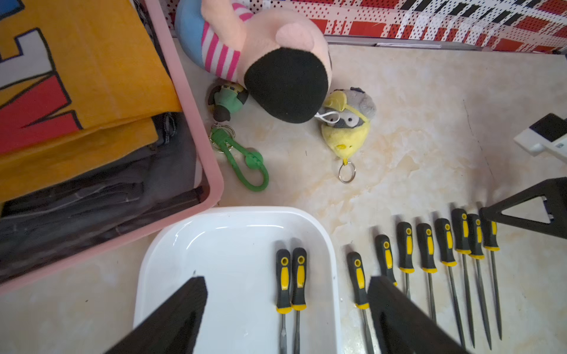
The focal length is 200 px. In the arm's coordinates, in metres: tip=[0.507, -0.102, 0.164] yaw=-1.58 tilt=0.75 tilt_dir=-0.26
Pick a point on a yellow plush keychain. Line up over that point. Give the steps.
Yellow plush keychain: at (347, 112)
Going straight down, the gripper lands at: (258, 252)
Error right in the image ≈ 0.098 m
Error up in the image ≈ 0.153 m
Image right, in the arm's axes = (cos(yaw), sin(yaw)) = (cos(-1.58), sin(-1.58)) = (-0.009, -1.000)
Image up, in the arm's axes = (-sin(yaw), cos(yaw)) = (1.000, -0.009)
Move = error right × image right + error up × image up = 0.098 × (-0.009, -1.000) + 0.153 × (1.000, -0.009) = (0.152, -0.099) m
Target = tip + move = (0.507, -0.102) + (0.152, -0.099) = (0.659, -0.201) m
Distance to move = √(0.152² + (-0.099)²) = 0.181 m
Lined up already (within 0.02 m)? 0.181 ≥ 0.02, so no
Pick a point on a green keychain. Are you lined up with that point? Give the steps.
Green keychain: at (221, 138)
Going straight down, the gripper lands at: (258, 252)
Error right in the image ≈ -0.049 m
Error up in the image ≈ 0.125 m
Image right, in the arm's axes = (cos(yaw), sin(yaw)) = (cos(-1.58), sin(-1.58)) = (-0.009, -1.000)
Image up, in the arm's axes = (-sin(yaw), cos(yaw)) = (1.000, -0.009)
Move = error right × image right + error up × image up = -0.049 × (-0.009, -1.000) + 0.125 × (1.000, -0.009) = (0.125, 0.048) m
Target = tip + move = (0.507, -0.102) + (0.125, 0.048) = (0.632, -0.054) m
Distance to move = √(0.125² + 0.048²) = 0.134 m
Lined up (within 0.02 m)? 0.134 ≥ 0.02, so no
